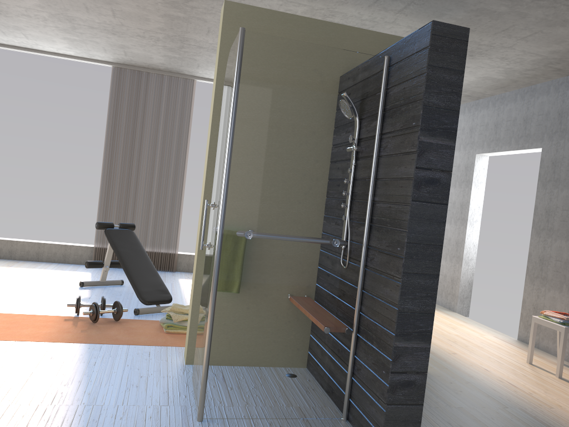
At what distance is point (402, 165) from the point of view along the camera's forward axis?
2.48 meters

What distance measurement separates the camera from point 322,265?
2.72 m

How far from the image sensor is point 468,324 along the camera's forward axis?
225 inches

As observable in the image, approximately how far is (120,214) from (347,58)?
4913 mm

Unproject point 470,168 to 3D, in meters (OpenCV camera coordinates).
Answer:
(2.41, -0.59, 6.38)

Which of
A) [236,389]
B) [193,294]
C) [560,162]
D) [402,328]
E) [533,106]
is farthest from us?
[533,106]

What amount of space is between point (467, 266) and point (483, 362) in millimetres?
2274

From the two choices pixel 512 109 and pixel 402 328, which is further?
pixel 512 109

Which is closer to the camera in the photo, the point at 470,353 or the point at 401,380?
the point at 401,380

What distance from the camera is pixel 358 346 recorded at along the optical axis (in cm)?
278

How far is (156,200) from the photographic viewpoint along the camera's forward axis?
6890 mm

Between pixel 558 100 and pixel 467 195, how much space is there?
5.53ft

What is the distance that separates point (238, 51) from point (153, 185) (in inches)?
182

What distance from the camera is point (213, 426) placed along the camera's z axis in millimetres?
2578

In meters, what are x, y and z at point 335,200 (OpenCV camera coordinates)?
(0.28, -0.07, 2.71)

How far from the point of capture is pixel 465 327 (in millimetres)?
5591

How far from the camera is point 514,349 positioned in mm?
4824

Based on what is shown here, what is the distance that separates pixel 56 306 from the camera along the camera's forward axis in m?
4.54

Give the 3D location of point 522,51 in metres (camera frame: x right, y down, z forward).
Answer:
(2.14, -1.45, 4.42)

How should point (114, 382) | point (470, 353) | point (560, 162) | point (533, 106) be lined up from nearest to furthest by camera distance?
point (114, 382) → point (470, 353) → point (560, 162) → point (533, 106)

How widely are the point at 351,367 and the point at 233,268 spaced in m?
0.89

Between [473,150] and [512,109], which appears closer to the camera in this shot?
[512,109]

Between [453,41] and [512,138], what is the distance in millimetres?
3767
